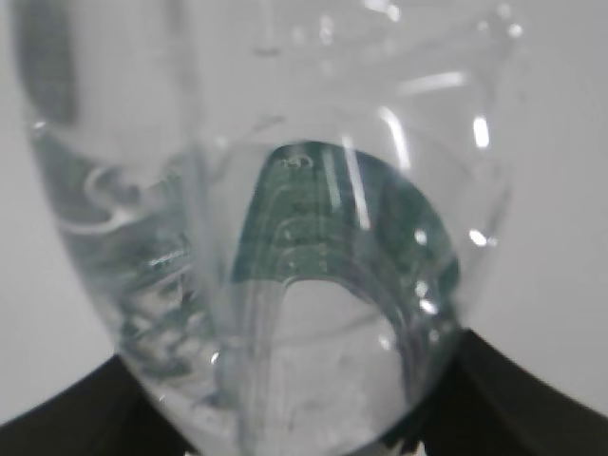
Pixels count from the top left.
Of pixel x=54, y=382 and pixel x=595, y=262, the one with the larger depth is pixel x=54, y=382.
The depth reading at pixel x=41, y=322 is 36.5 cm.
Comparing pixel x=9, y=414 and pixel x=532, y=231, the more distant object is pixel x=9, y=414.
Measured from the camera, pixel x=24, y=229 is 34.7 cm away.
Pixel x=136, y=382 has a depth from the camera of 7.7 cm.
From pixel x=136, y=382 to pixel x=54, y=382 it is 36.8 cm.
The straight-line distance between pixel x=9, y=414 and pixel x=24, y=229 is 12.9 cm.
